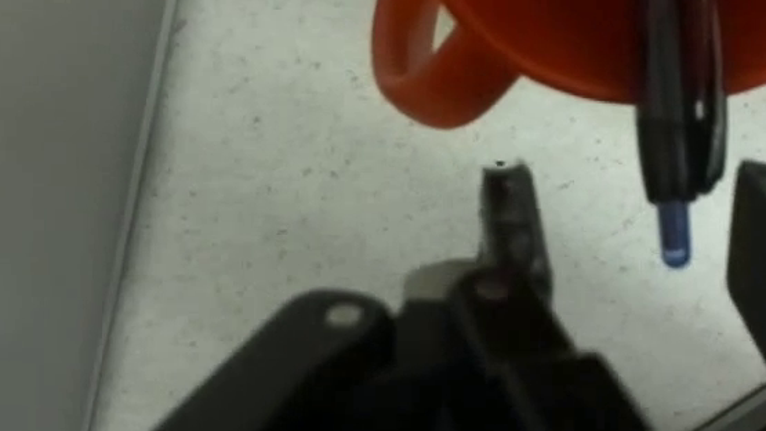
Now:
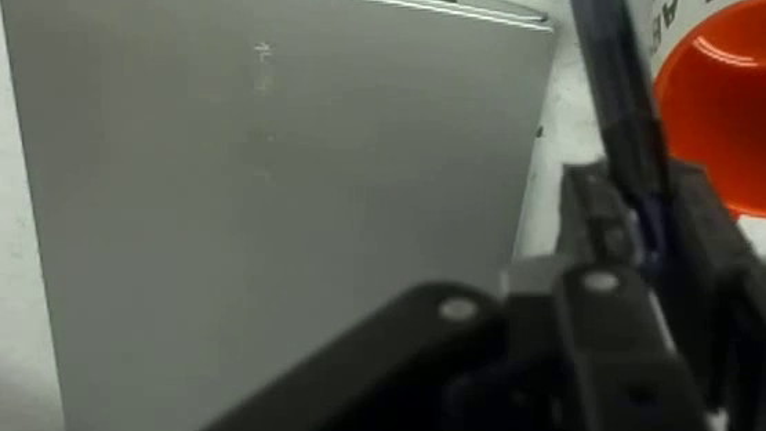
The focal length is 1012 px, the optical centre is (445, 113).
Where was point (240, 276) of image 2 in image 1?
out of view
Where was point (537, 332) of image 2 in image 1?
on the gripper
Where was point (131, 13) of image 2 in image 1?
out of view
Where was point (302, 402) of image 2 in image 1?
on the gripper
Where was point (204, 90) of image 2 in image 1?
out of view
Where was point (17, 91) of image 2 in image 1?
out of view
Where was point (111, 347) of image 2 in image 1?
out of view
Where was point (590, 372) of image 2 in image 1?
on the gripper
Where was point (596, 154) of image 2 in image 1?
out of view
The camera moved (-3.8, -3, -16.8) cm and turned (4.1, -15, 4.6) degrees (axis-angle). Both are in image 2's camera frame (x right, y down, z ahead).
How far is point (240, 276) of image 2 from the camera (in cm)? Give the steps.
In image 1: out of view, so can't triangulate
Depth ≈ 49.5 cm
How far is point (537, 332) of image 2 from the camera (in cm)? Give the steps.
In image 1: it moves with the camera, so can't triangulate
Depth ≈ 12.5 cm
